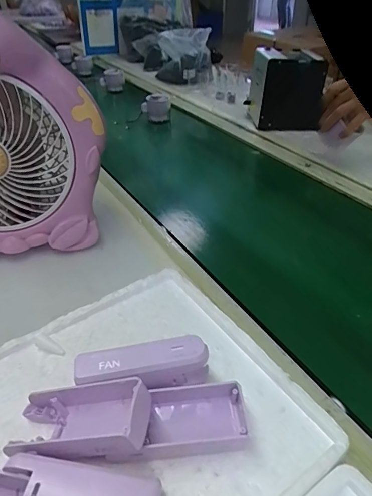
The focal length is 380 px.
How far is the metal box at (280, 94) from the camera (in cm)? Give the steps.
Opposite edges: (243, 103), (321, 102)
Physical span ≈ 17.3 cm
Span in pixels = sqrt((321 - 243)^2 + (103 - 102)^2) = 78 px
Distance = focal length * physical span / span in pixels = 380 * 17.3 / 78 = 84.3 cm
